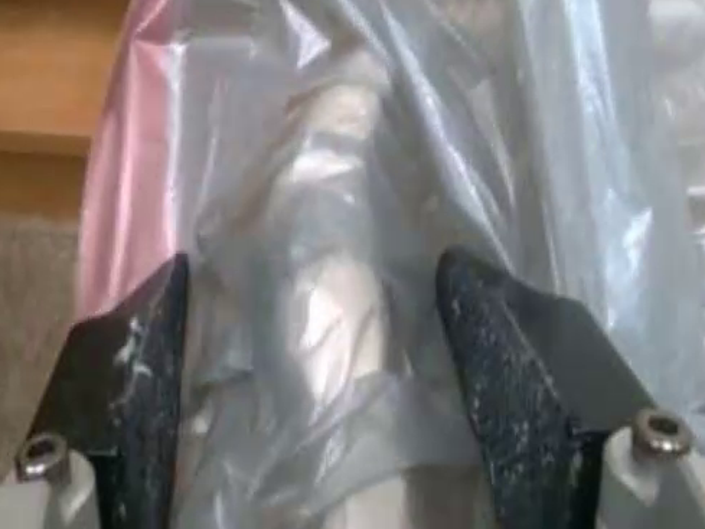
> Pixel [59, 234] is how far from the camera? In inches, please.
17.7 inches
> Camera-to-pixel [110, 19] range? In inches, please.
18.3 inches
> Range to pixel [12, 301]? In inches, please.
16.4 inches
